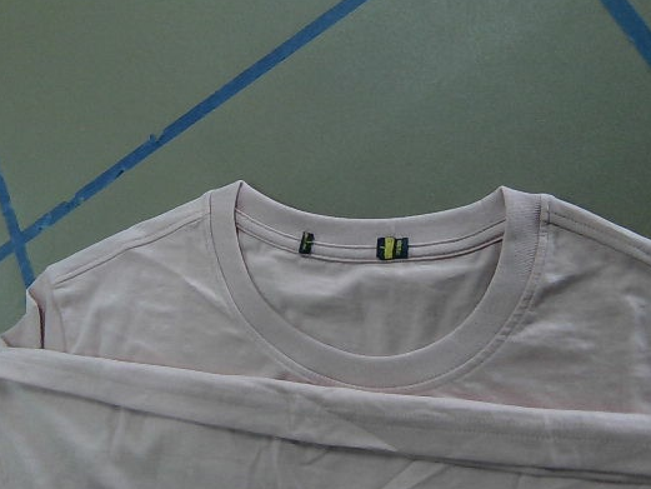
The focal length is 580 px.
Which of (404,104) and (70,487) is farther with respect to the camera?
(70,487)

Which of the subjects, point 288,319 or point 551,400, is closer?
point 551,400

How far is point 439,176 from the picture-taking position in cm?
30.6

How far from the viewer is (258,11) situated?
1.199 feet

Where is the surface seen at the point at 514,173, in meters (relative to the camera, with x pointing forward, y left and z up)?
(0.292, -0.096, 0.036)

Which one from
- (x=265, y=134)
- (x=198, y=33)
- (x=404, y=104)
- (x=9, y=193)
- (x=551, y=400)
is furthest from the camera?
(x=9, y=193)

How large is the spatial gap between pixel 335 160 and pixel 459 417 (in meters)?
0.153

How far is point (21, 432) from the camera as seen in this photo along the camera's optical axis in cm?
38.1

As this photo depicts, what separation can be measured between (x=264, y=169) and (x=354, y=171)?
0.187 feet

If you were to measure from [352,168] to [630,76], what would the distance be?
0.146 metres

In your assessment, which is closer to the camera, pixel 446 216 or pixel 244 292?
pixel 446 216

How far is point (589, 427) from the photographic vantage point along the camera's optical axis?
26.2 centimetres

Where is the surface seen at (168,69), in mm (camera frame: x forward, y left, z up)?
(384, 104, 115)

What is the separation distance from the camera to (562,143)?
0.937 feet

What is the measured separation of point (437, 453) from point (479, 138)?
16.2cm

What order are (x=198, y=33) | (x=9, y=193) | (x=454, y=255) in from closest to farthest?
(x=454, y=255)
(x=198, y=33)
(x=9, y=193)

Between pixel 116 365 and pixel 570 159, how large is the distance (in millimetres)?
287

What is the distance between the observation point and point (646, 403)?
255mm

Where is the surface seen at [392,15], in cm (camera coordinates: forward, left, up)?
(33.1, -3.9, 13.1)

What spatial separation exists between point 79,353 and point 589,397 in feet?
0.989

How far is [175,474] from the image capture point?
1.095 feet

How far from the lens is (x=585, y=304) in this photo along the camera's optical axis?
27.0cm

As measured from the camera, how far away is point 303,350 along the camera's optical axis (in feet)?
1.044
